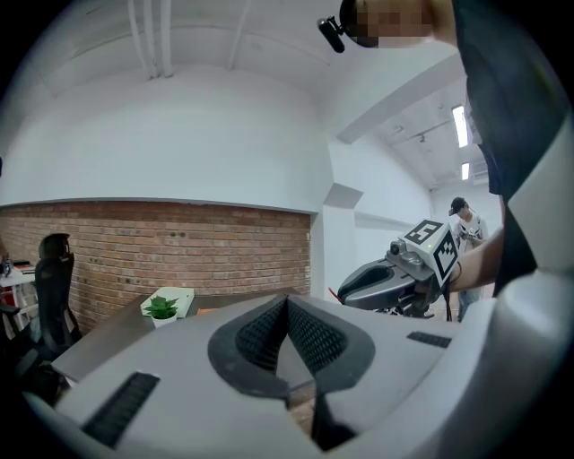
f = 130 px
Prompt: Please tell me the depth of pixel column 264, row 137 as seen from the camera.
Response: 104.4cm

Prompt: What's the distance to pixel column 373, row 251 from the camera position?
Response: 183.0cm

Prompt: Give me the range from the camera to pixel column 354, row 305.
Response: 16.5cm

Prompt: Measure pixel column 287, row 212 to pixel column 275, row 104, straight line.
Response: 120.6cm

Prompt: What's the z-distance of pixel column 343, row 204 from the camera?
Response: 126.1cm

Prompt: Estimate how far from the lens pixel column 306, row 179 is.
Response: 118.4cm

